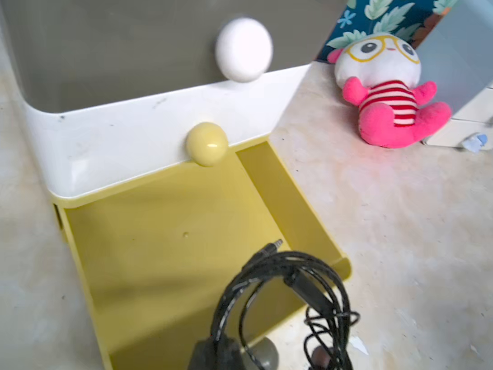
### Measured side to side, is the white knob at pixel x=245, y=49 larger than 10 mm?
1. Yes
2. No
1

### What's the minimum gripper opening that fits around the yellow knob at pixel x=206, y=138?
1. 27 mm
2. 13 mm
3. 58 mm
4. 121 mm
1

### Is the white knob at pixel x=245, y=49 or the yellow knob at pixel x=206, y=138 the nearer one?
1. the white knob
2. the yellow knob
1

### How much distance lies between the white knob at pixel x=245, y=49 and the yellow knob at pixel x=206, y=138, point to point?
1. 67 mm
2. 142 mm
1

